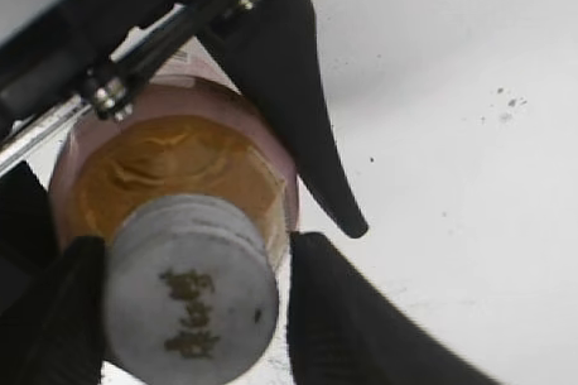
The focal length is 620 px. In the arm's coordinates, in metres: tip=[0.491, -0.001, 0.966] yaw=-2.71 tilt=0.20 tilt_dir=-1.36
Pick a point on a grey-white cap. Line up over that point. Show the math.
Grey-white cap: pixel (193, 308)
Spot straight below the gripper: (202, 282)
Error right in the image ≈ -0.002 m
Error up in the image ≈ 0.007 m (measured in the arm's xy plane; from this camera angle, the point appears below the landing spot)
Image right, in the arm's axes = (cos(yaw), sin(yaw)) = (cos(-2.71), sin(-2.71)) = (-0.908, -0.418)
Image up, in the arm's axes = (-sin(yaw), cos(yaw)) = (0.418, -0.908)
Move = error right × image right + error up × image up = -0.002 × (-0.908, -0.418) + 0.007 × (0.418, -0.908) = (0.005, -0.006) m
New position = tip + move = (0.491, -0.001) + (0.005, -0.006) = (0.496, -0.007) m
Distance to move = √(0.005² + (-0.006)²) = 0.008 m
Lined up to begin with (within 0.02 m)? 0.008 < 0.02, so yes
